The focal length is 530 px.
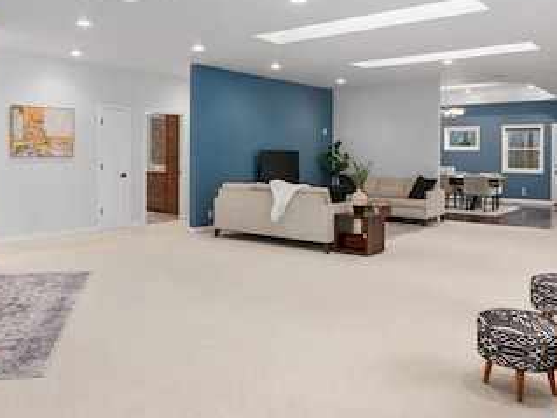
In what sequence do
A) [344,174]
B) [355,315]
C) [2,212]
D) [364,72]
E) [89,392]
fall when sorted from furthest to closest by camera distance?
1. [344,174]
2. [364,72]
3. [2,212]
4. [355,315]
5. [89,392]

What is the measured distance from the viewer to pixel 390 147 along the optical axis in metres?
11.3

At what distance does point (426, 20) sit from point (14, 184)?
5.85 metres

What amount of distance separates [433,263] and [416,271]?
23.2 inches

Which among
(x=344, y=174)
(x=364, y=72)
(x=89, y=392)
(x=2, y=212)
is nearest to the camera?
(x=89, y=392)

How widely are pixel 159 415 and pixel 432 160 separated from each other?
9.14 meters

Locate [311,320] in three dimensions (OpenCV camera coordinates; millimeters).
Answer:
(237, 850, 4304)

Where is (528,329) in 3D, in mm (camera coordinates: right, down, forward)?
(1313, 623, 3070)

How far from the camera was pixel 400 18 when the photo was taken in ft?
19.1

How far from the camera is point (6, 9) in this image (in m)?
4.87

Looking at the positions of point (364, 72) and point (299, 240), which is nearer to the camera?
point (299, 240)

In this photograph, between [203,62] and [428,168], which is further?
[428,168]

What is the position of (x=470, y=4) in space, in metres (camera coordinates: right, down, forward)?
(1.88, -2.03, 5.26)

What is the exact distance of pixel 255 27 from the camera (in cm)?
586

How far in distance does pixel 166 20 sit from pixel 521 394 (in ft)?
14.8

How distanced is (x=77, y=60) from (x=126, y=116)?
1326 mm

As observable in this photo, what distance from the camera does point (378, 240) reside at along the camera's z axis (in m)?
7.19

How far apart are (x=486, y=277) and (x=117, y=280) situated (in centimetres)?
383

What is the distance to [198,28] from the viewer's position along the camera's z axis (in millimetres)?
5859

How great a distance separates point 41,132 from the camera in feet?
24.7

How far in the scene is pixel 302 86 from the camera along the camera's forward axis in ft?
36.1

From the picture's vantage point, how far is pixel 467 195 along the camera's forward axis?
13.0 meters

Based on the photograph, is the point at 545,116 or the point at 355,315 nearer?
the point at 355,315
